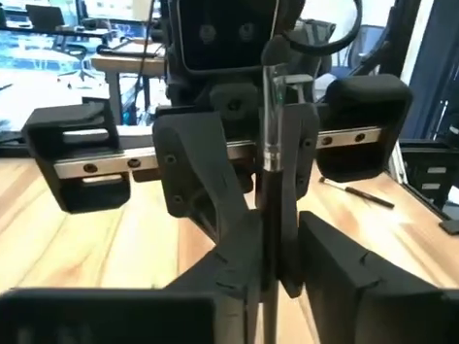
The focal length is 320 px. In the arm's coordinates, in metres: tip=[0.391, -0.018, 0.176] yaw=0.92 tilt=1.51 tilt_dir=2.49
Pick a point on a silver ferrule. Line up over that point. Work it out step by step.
Silver ferrule: pixel (274, 72)
Where the gripper would land: (282, 226)
Error right in the picture ≈ -0.005 m
Error up in the picture ≈ 0.009 m
Picture right, in the arm's axes = (cos(yaw), sin(yaw)) = (cos(0.92), sin(0.92)) = (0.606, 0.796)
Picture up, in the arm's axes = (-sin(yaw), cos(yaw)) = (-0.796, 0.606)
Move = error right × picture right + error up × picture up = -0.005 × (0.606, 0.796) + 0.009 × (-0.796, 0.606) = (-0.010, 0.001) m
Target = tip + move = (0.391, -0.018) + (-0.010, 0.001) = (0.381, -0.017) m
Distance to move = √((-0.010)² + 0.001²) = 0.010 m
Lined up before moving (within 0.02 m)? 0.010 < 0.02, so yes
